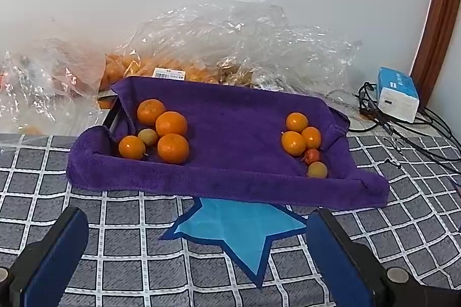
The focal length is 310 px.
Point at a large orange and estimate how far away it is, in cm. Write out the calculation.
Location: (172, 121)
Edges: (154, 124), (186, 122)
Span in the image = sqrt((186 - 154)**2 + (124 - 122)**2) = 32 px
Actual span ~ 4.2 cm
Depth = focal length * actual span / span in the image = 310 * 4.2 / 32 = 40.7 cm
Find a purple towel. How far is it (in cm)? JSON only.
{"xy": [237, 160], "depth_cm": 40.0}
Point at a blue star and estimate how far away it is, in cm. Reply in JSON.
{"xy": [243, 229], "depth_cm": 31.7}
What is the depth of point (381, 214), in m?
0.336
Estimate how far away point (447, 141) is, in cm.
49.3
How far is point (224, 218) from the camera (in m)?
0.327
